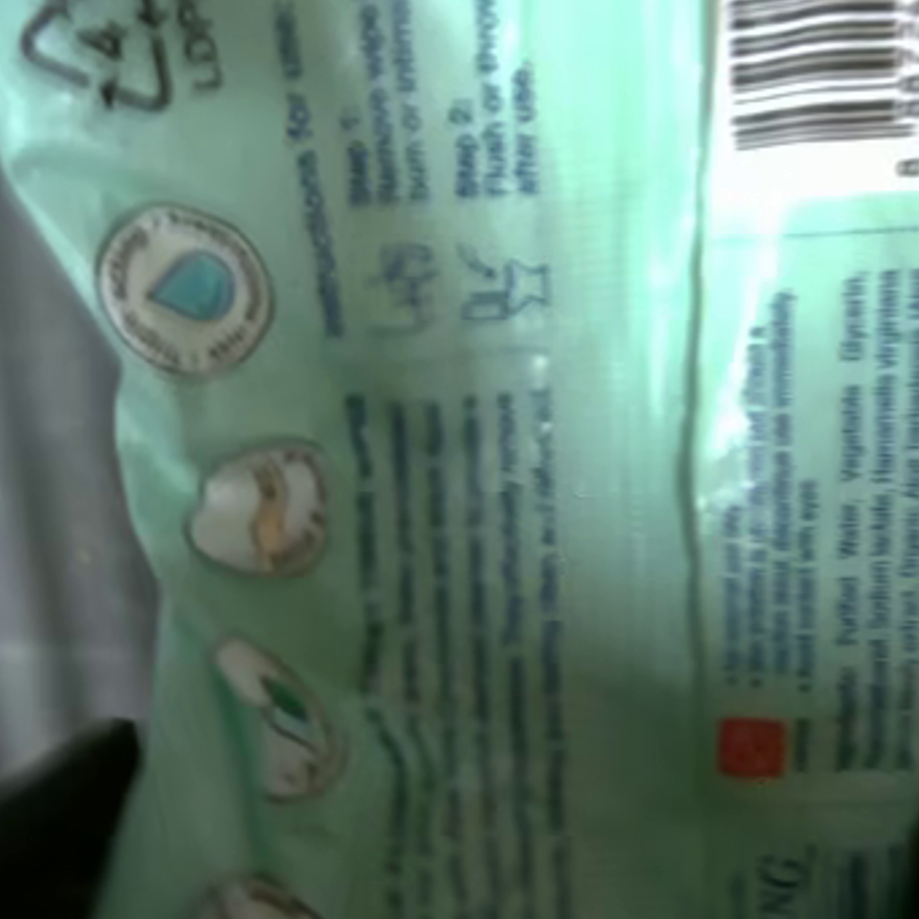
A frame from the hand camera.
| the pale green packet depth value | 7 centimeters. |
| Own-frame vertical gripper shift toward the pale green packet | Up. |
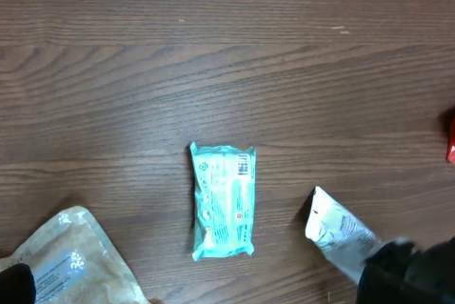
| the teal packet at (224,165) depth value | 35 centimeters. |
